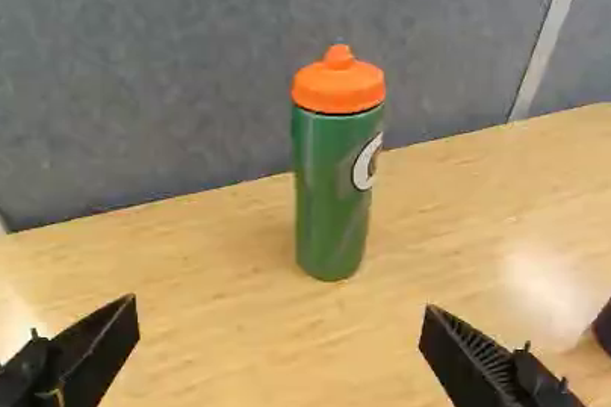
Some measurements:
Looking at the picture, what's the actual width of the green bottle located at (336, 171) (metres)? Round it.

0.07

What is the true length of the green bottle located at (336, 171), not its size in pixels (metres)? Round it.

0.22

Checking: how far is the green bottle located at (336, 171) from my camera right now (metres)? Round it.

0.29

